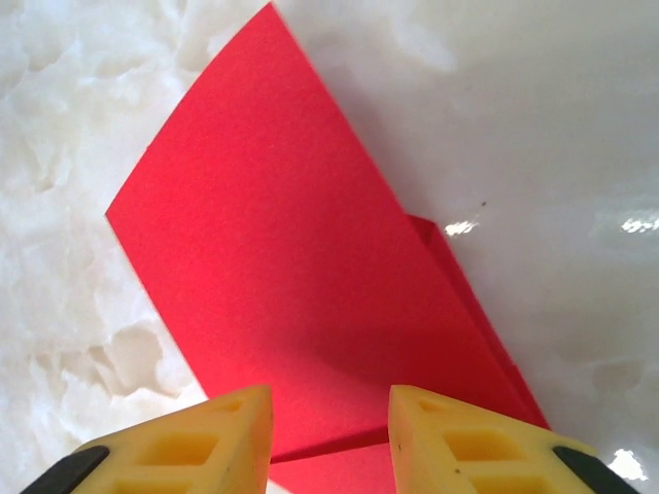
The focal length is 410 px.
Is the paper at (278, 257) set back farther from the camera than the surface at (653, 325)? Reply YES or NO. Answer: YES
